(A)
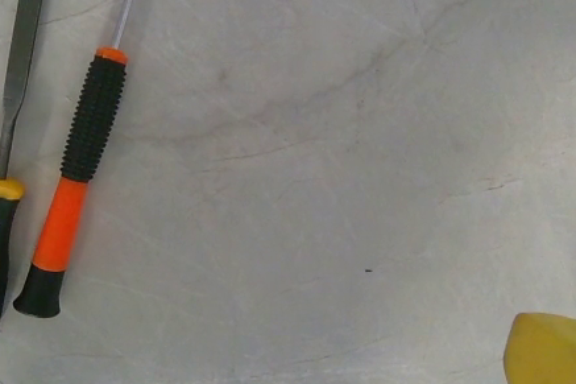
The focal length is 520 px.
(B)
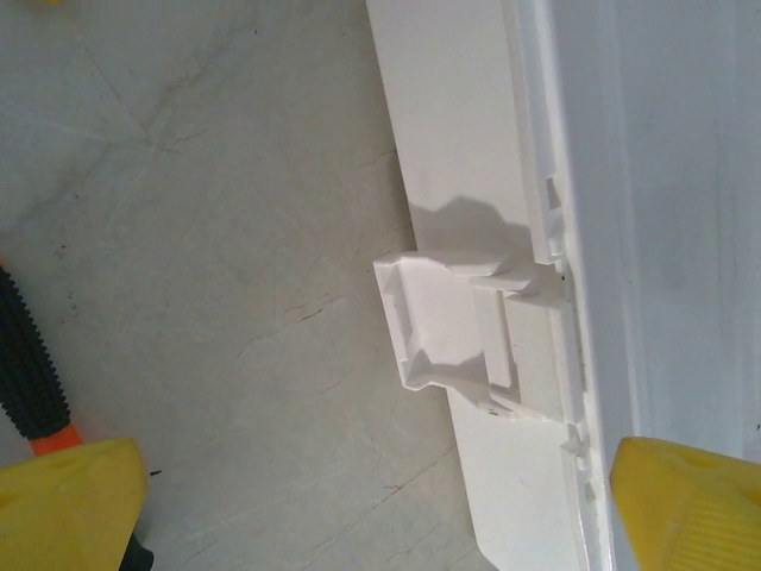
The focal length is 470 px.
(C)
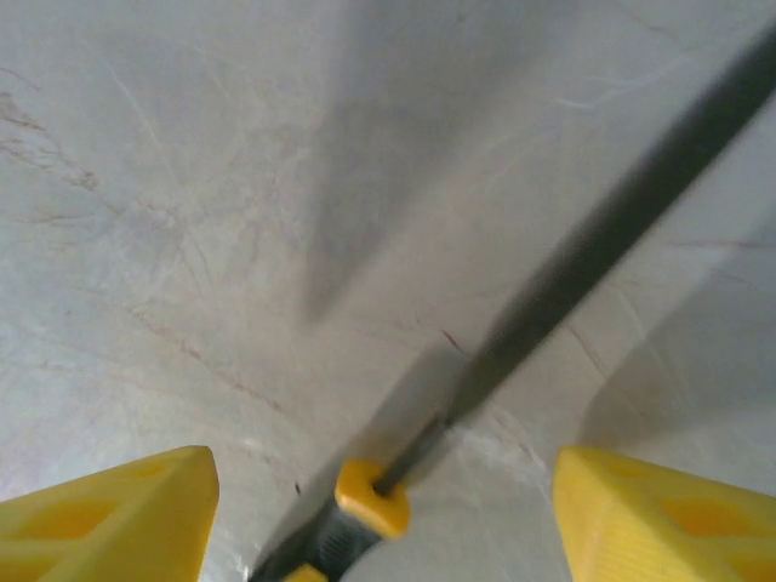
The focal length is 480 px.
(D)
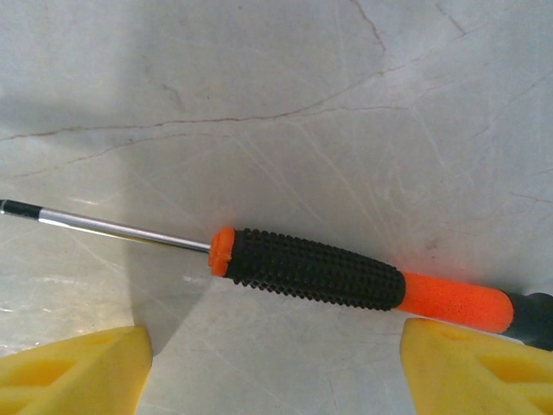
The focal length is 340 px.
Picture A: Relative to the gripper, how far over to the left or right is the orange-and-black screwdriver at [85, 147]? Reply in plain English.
Close to 5.3 centimeters to the left.
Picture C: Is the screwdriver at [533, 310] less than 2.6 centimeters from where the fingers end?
no
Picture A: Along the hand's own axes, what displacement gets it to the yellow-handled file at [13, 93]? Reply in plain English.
It needs 7.9 centimeters to the left, 1.1 centimeters up and 10.0 centimeters forward.
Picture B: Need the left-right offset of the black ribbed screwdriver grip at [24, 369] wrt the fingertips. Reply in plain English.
8.4 centimeters to the left, approximately.
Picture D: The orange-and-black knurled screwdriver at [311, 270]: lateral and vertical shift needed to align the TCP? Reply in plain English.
0.8 centimeters to the right and 2.6 centimeters up should do it.
